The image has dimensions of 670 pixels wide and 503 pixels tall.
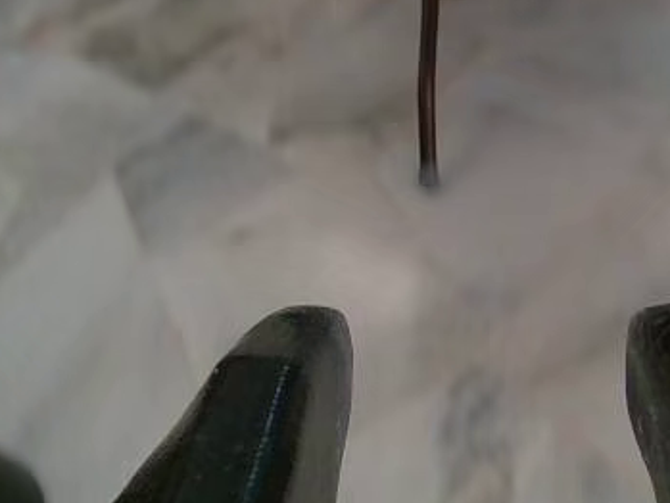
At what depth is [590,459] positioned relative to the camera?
74.7 cm

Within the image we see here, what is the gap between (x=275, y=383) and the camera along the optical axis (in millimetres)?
71

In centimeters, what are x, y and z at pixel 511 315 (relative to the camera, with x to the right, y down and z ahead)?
(20.1, 7.4, 85.3)

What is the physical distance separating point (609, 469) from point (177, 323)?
0.551 m

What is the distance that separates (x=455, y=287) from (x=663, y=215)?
0.255 meters

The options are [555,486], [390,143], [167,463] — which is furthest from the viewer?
[390,143]

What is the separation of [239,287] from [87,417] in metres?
0.240

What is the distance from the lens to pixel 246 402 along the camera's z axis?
69mm

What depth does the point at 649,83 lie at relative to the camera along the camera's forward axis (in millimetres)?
952

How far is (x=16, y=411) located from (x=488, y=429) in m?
0.598

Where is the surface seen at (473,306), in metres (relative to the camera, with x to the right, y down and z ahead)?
(0.160, 0.064, 0.875)

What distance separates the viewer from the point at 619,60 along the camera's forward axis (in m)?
0.987

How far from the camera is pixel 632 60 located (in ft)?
3.215

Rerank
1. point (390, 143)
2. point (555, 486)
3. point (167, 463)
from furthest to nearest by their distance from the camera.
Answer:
point (390, 143) → point (555, 486) → point (167, 463)

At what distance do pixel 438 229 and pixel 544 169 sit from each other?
152mm

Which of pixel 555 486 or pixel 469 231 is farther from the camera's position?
pixel 469 231

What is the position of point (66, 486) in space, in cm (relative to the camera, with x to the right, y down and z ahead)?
(-31.5, 27.9, 94.1)

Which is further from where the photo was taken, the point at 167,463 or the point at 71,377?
the point at 71,377

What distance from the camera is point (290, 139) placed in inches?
43.67

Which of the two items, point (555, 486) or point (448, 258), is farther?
point (448, 258)

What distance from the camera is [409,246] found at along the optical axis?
37.11 inches

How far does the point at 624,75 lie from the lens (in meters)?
0.970

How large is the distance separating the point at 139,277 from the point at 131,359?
0.404ft
